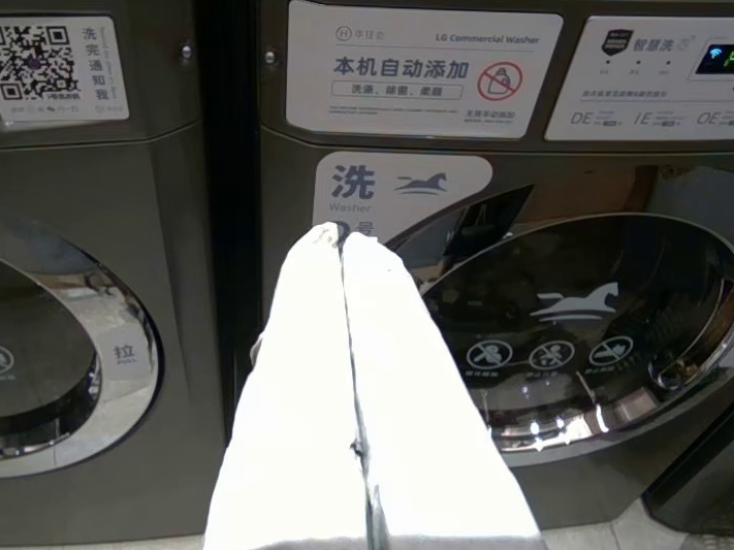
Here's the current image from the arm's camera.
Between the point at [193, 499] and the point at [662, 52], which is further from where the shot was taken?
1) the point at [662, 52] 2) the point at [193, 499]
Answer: 2
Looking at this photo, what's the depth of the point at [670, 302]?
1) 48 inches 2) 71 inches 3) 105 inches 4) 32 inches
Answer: 4
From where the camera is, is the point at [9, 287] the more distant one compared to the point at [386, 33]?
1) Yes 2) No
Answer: 1
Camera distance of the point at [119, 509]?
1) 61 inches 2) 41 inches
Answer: 2
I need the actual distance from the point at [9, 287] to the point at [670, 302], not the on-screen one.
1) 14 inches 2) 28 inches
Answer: 2
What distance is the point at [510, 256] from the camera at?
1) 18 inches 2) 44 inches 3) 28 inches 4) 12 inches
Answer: 3
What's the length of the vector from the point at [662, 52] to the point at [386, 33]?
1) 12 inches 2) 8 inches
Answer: 2
